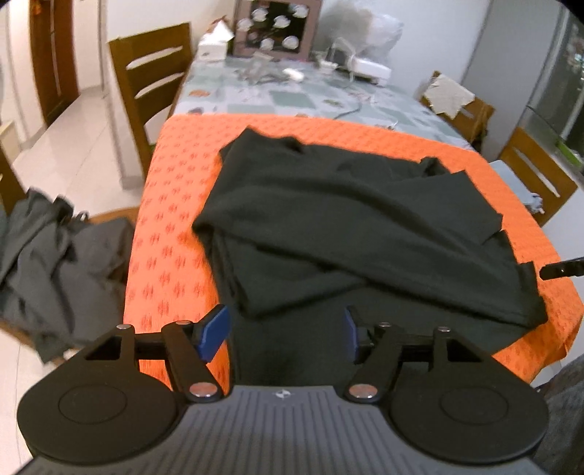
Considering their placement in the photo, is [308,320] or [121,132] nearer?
[308,320]

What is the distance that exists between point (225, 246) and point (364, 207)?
16.3 cm

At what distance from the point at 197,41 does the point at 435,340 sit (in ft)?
4.05

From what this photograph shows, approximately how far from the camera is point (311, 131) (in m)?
0.45

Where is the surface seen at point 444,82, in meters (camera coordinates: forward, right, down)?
(1.042, 0.822, -0.842)

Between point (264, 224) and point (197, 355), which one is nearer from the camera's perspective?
point (197, 355)

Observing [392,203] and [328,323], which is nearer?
[328,323]

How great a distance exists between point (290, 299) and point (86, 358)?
0.550 ft

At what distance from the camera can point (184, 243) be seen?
254mm

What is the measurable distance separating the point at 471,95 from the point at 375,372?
4.765 feet

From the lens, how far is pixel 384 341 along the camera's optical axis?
0.09 m

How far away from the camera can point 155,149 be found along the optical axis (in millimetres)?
364

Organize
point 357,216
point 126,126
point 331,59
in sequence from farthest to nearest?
point 126,126
point 331,59
point 357,216

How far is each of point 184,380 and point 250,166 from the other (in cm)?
27.4

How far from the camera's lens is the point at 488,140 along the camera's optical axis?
3.606ft

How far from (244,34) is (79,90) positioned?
3078 mm

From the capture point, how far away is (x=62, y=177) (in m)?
1.33

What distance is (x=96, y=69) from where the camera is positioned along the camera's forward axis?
2143 mm

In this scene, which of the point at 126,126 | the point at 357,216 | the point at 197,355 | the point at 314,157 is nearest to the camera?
the point at 197,355

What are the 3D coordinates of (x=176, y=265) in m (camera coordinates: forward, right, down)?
(0.237, -0.100, 0.018)

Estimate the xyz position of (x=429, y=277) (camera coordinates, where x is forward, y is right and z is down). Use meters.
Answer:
(0.263, 0.155, 0.035)

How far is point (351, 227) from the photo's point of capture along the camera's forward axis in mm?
281

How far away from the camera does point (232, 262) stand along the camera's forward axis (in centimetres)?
23.4
